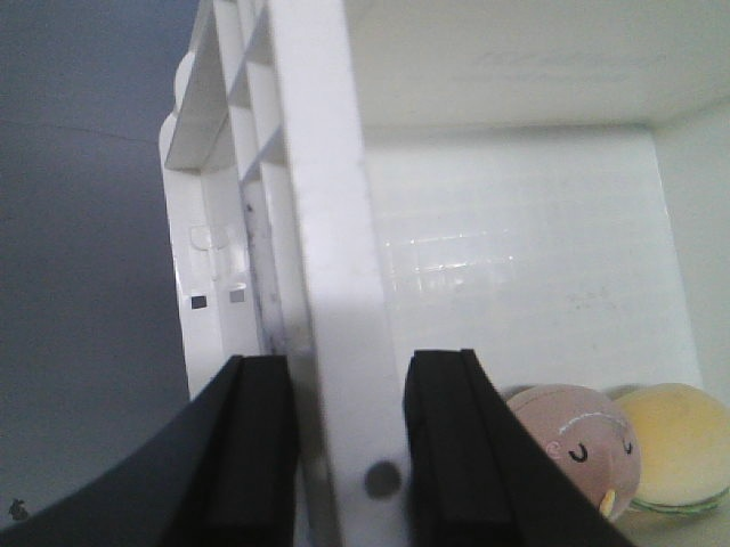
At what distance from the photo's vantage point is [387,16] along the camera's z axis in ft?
0.71

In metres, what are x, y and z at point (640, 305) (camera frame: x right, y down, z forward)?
(0.213, 0.043, 0.418)

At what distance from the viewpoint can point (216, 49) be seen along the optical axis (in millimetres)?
178

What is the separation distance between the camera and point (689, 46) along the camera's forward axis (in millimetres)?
307

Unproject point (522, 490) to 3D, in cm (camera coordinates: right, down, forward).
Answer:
(2.1, 3.0, 7.0)

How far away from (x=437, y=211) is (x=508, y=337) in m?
0.10

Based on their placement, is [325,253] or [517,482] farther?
[325,253]

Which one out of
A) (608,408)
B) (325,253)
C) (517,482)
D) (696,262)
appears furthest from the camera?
(696,262)

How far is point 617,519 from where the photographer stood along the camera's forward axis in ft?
1.04

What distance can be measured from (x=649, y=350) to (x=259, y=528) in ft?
1.36

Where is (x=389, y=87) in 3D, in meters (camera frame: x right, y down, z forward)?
(0.020, -0.087, 0.305)

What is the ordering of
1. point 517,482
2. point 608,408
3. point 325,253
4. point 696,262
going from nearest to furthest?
point 517,482, point 325,253, point 608,408, point 696,262

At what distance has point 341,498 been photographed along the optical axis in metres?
0.09

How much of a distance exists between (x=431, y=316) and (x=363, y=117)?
0.13 metres

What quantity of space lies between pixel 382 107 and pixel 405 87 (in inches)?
1.45

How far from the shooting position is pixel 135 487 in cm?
7.0

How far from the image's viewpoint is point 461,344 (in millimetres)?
377

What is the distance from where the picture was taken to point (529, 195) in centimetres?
40.2

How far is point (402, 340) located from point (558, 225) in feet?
0.47

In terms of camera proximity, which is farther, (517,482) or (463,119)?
(463,119)

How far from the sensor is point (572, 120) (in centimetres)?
40.7

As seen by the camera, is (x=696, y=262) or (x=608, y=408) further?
(x=696, y=262)

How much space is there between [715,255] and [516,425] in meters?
0.41
